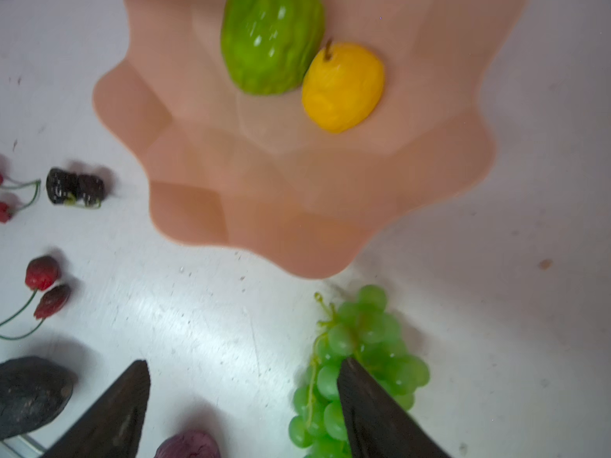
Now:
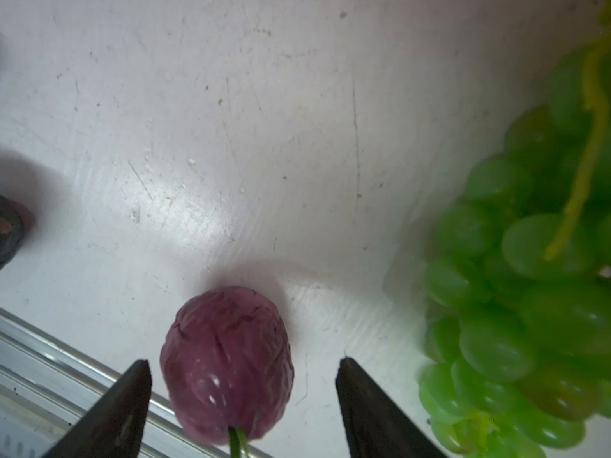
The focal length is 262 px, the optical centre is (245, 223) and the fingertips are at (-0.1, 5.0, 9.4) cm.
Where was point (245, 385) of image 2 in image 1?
out of view
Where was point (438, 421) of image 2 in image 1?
out of view
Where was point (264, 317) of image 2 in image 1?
[204, 453]
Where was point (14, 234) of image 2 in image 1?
[69, 394]
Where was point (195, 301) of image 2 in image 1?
[167, 442]
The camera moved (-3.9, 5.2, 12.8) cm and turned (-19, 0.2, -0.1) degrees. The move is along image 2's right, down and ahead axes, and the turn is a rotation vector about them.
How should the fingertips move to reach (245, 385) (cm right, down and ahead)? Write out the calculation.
Same point in image 1: out of view, so can't triangulate
Estimated depth ≈ 9.3 cm
Right of the camera ≈ 0.0 cm
Down from the camera ≈ 5.4 cm
From the fingertips = (right, down, depth) − fingertips = (0.0, 5.4, 9.3) − (-0.1, 5.0, 9.4) = (0.1, 0.4, -0.1) cm
If I closed now, would that point be between the fingertips? yes
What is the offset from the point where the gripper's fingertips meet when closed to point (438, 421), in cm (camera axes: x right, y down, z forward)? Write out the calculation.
Same point in image 1: out of view, so can't triangulate
Estimated depth ≈ 12.1 cm
Right of the camera ≈ 9.0 cm
Down from the camera ≈ 8.6 cm
From the fingertips = (right, down, depth) − fingertips = (9.0, 8.6, 12.1) − (-0.1, 5.0, 9.4) = (9.1, 3.6, 2.7) cm
If I closed now, would that point be between the fingertips? no
